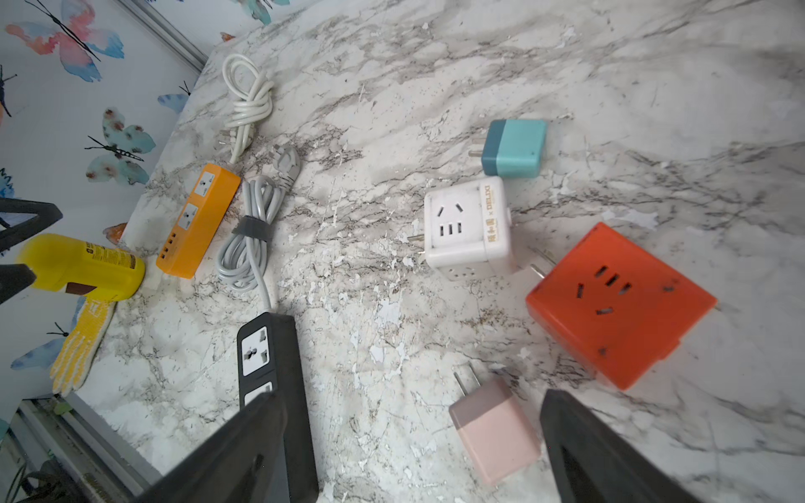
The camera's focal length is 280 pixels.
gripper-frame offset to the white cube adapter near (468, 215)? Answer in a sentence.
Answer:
It's 4.2 cm to the right, 2.1 cm up and 12.2 cm forward.
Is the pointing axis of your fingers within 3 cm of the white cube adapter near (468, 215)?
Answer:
No.
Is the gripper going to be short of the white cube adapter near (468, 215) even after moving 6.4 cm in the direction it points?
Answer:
Yes.
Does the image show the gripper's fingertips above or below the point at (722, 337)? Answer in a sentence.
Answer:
The gripper's fingertips appear below the point at (722, 337) in the image.
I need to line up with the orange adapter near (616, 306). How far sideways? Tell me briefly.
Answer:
Looks like 10.4 cm to the right.
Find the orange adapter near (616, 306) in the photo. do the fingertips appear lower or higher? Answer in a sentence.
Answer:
The fingertips are lower in the photo.
